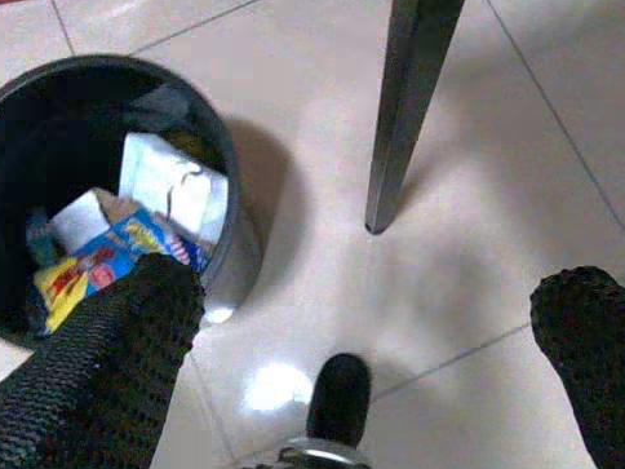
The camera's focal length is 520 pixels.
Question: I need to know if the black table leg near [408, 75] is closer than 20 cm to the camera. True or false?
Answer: false

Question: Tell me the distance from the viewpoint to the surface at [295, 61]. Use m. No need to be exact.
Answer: Its depth is about 0.71 m.

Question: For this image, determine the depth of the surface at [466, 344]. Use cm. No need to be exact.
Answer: Close to 61 cm.

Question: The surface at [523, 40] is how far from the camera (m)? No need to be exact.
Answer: 0.68 m or so.

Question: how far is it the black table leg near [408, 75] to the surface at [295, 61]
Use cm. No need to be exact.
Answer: approx 43 cm

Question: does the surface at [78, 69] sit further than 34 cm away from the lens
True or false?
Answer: true

